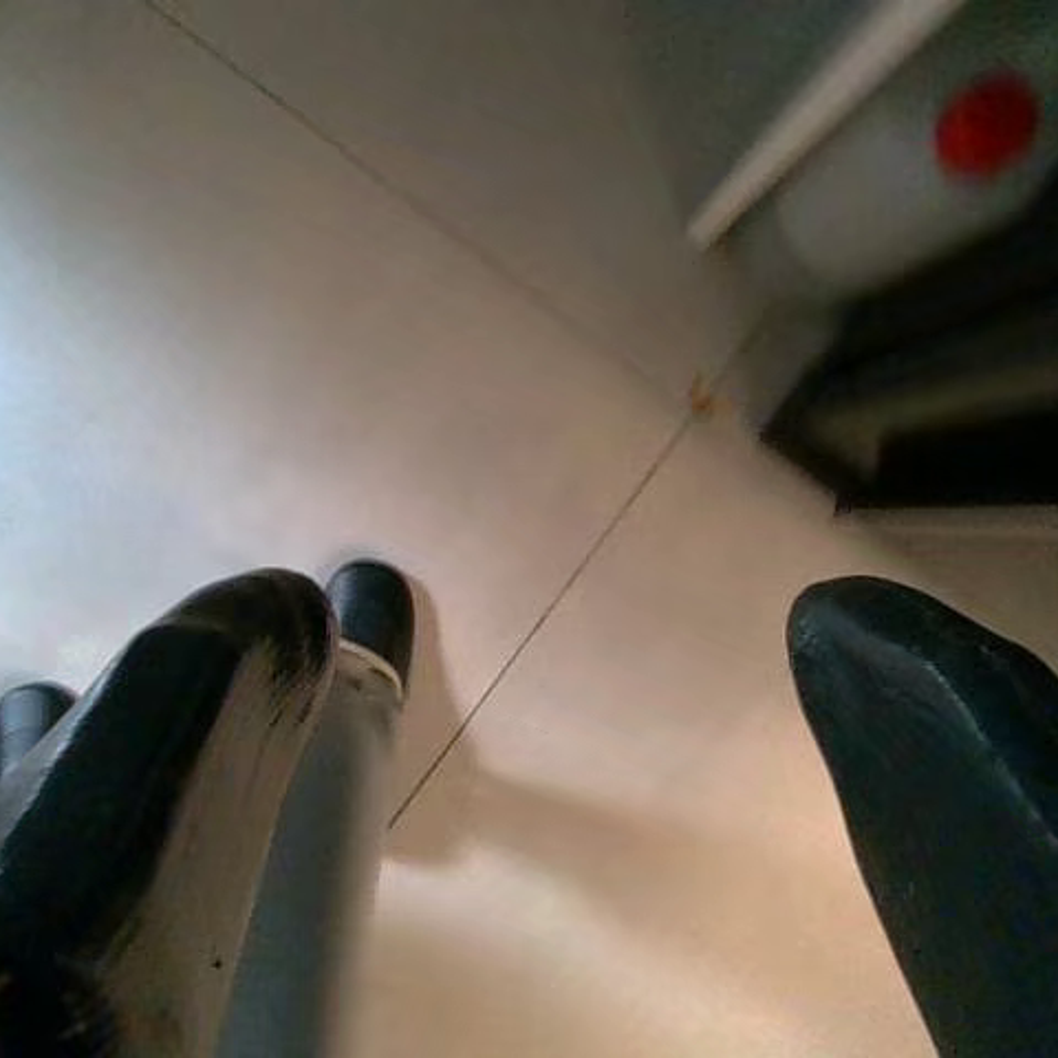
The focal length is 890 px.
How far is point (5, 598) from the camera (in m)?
0.638
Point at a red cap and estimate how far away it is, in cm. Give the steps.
Pixel: (988, 122)
Opposite edges: (936, 161), (1035, 95)
Span in pixels = sqrt((1035 - 936)^2 + (161 - 95)^2) = 119 px
Physical span ≈ 5.7 cm
Depth = focal length * physical span / span in pixels = 890 * 5.7 / 119 = 42.6 cm
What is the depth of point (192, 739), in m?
0.066
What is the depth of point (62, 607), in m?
0.640
